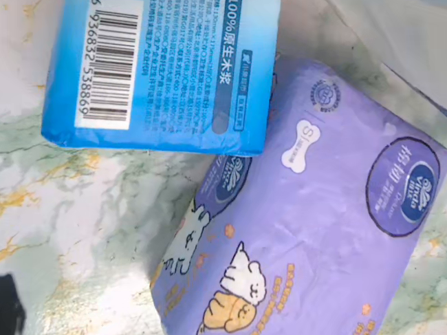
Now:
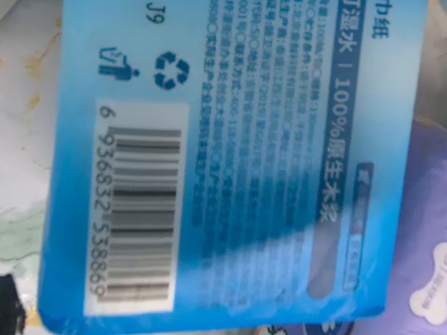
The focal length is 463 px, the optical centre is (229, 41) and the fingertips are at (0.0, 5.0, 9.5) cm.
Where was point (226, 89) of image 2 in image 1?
out of view
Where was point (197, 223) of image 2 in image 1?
[145, 73]
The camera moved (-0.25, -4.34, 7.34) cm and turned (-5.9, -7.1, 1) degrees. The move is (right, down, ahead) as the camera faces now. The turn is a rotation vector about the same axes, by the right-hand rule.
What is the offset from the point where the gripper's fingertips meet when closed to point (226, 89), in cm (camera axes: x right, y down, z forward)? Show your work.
Match in image 1: out of view, so can't triangulate
Estimated depth ≈ 9.9 cm
Right of the camera = (x - centre x) * depth / focal length = (226 - 229) * 9.9 / 463 = -0.1 cm
Down from the camera = (y - centre y) * depth / focal length = (89 - 41) * 9.9 / 463 = 1.0 cm
Offset = (right, down, depth) - fingertips = (-0.1, 1.0, 9.9) - (0.0, 5.0, 9.5) = (-0.1, -4.0, 0.4) cm
Between the fingers? no
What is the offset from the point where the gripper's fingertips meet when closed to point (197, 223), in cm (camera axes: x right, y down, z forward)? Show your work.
Match in image 1: (145, 73)
Lens distortion: small
With the camera's turn undone = (145, 73) rotated by (5.9, 7.1, -1) degrees = (204, 26)
Parallax in y = 26 - 223 = -197 px
Pixels from centre = 26 - 41 = -15 px
Depth = (focal length * move down - pixels from centre * move ahead) / parallax = (463 * (-4.34) - (-15) * 7.34) / (-197) = (-2009.42 - (-110.1)) / (-197) = -1899.32 / (-197) = 9.6 cm
Right of the camera ≈ -0.7 cm
Down from the camera ≈ 3.6 cm
Offset = (right, down, depth) - fingertips = (-0.7, 3.6, 9.6) - (0.0, 5.0, 9.5) = (-0.7, -1.4, 0.1) cm
Between the fingers? maybe
